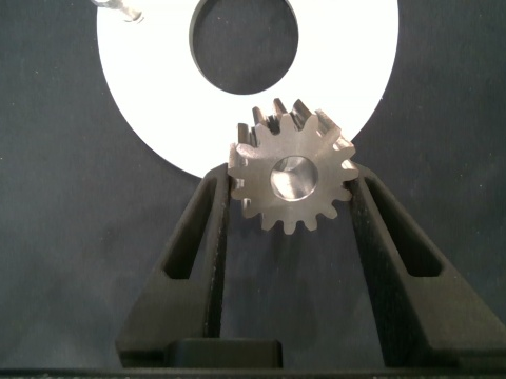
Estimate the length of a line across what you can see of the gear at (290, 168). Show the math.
Actual size ≈ 3.9 cm
Edges: (272, 225), (310, 111)
Size in the image = √((310 − 272)² + (225 − 111)²) = 120 px
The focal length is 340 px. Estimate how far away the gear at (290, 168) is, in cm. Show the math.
Depth = focal length × actual size ÷ size in the image = 340 × 3.9 ÷ 120 = 11.1 cm
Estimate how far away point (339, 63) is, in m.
0.15
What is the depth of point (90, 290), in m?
0.20
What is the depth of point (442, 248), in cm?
17.6
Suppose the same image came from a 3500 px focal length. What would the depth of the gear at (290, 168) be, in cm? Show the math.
Depth = focal length × actual size ÷ size in the image = 3500 × 3.9 ÷ 120 = 113.8 cm
